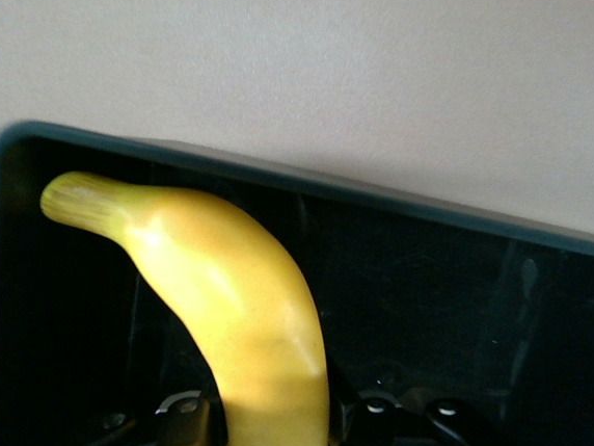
[request] Would the banana at 230,311 be more than 0.16 metres from the camera in this shot? Yes or no?
[reply] No
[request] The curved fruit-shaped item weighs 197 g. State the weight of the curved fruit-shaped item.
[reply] 197 g
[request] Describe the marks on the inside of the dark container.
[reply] The dark interior has faint pale smudges and scuffs.
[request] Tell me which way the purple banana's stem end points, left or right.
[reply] Left, but the banana is yellow.
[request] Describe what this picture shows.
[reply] A shiny yellow banana, possibly artificial, is held by a dark gripper over or inside a black bin beside a plain pale surface.
